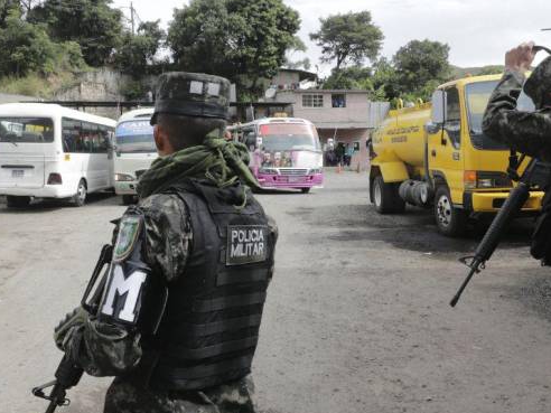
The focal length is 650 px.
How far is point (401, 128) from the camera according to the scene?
12.1m

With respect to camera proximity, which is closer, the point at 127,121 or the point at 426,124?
the point at 426,124

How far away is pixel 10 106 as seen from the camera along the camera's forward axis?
14677mm

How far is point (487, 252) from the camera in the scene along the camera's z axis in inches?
125

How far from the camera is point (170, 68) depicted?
4188 centimetres

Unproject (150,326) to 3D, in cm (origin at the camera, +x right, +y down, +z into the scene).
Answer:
(-32, 31, 168)

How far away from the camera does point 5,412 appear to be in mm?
3879

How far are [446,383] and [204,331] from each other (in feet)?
9.62

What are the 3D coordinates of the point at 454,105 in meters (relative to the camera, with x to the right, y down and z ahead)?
(2.60, -1.46, 9.41)

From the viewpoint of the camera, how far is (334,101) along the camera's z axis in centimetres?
4003

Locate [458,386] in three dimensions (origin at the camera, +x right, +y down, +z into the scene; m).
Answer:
(1.20, 1.18, 4.18)

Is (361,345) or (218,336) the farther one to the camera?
(361,345)

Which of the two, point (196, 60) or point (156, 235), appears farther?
point (196, 60)

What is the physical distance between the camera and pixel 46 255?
895cm

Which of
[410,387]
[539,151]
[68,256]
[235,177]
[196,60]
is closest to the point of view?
[235,177]

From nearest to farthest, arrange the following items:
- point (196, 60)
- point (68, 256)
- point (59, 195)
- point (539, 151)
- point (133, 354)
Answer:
point (133, 354)
point (539, 151)
point (68, 256)
point (59, 195)
point (196, 60)

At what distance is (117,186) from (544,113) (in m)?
14.4

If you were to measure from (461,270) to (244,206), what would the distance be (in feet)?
20.6

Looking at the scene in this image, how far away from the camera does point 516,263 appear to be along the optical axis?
7919mm

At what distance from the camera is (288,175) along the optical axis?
1785cm

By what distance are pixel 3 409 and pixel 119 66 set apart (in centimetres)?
4530

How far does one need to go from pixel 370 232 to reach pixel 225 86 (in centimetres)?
897

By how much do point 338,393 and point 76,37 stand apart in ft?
155
